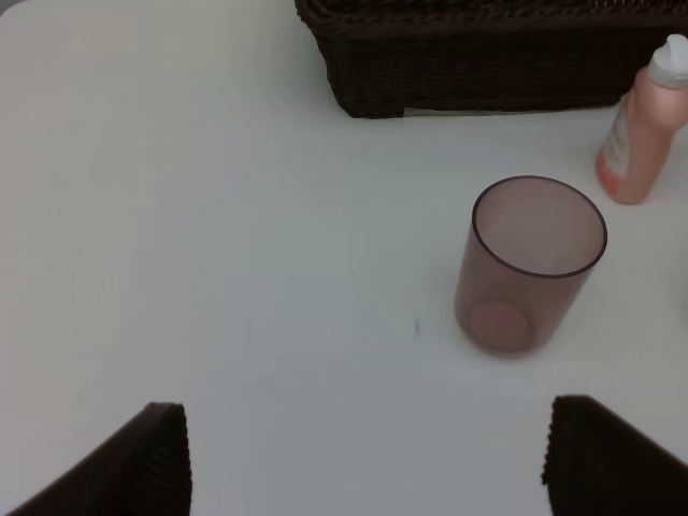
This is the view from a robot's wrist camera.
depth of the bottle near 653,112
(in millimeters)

The bottle near 653,112 sits about 419 millimeters away.

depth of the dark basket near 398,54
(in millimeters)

The dark basket near 398,54 sits about 466 millimeters away.

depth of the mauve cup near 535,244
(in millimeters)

The mauve cup near 535,244 sits about 377 millimeters away.

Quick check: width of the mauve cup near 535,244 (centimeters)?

Close to 6.2 centimeters.

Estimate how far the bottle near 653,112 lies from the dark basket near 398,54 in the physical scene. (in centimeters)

Straight line: 17.4 centimeters.

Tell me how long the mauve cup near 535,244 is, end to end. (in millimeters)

Roughly 104 millimeters at its longest.

